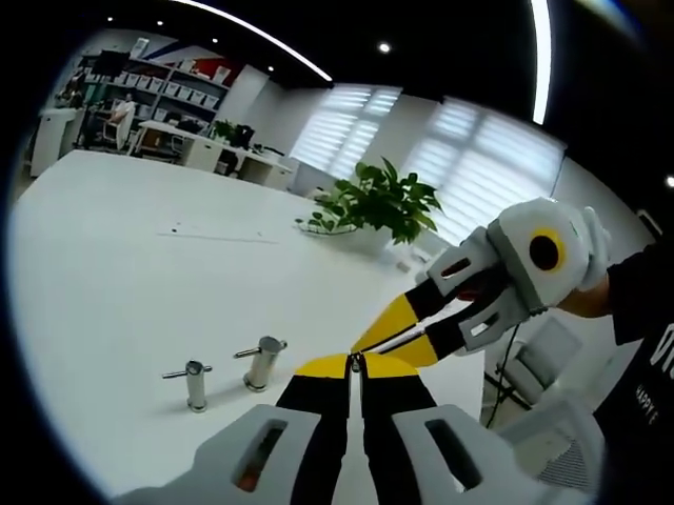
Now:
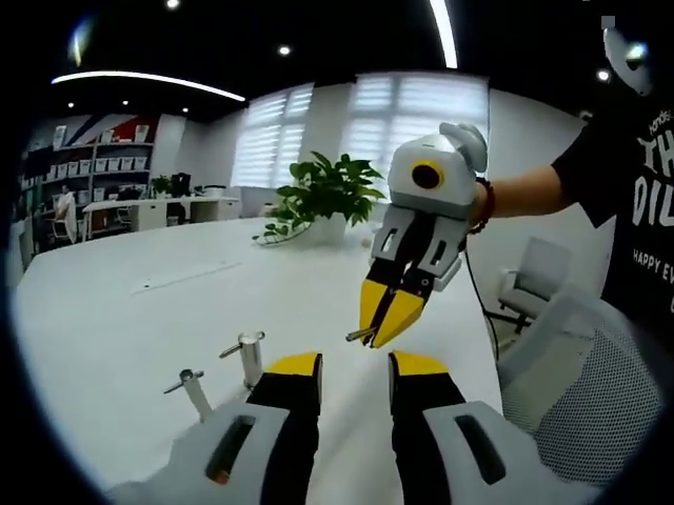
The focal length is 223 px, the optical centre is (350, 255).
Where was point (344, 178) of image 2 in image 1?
[405, 196]
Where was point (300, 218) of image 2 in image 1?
[349, 218]
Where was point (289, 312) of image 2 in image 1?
[309, 316]
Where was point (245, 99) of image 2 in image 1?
[332, 80]
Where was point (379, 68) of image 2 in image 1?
[469, 98]
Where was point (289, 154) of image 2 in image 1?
[355, 147]
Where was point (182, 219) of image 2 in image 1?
[231, 168]
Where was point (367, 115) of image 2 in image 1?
[442, 139]
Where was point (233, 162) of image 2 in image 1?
[299, 135]
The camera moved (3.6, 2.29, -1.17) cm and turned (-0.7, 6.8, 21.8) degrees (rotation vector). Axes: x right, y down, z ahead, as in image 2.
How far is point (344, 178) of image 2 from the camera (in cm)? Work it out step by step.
Same point in image 1: (405, 196)
Lens distortion: small
With the camera's turn undone = (405, 196) rotated by (0.7, -6.8, -21.8) degrees = (353, 183)
Parallax in x = 353 - 344 = 9 px, too small to triangulate
Estimated depth ≈ 84.3 cm
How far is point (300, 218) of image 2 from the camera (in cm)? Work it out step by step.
Same point in image 1: (349, 218)
Lens distortion: small
With the camera's turn undone = (349, 218) rotated by (0.7, -6.8, -21.8) degrees = (309, 223)
Parallax in x = 309 - 300 = 9 px, too small to triangulate
Estimated depth ≈ 78.1 cm
